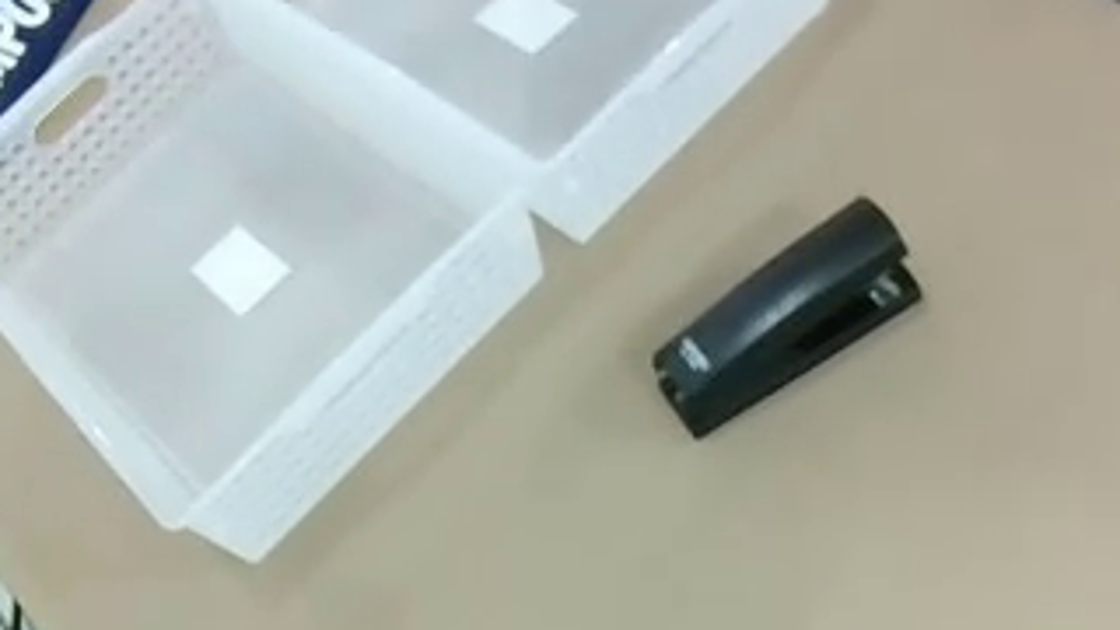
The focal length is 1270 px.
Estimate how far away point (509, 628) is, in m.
0.519
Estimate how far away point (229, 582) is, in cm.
56.9
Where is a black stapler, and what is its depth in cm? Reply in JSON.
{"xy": [838, 281], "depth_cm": 49.3}
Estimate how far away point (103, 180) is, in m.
0.702
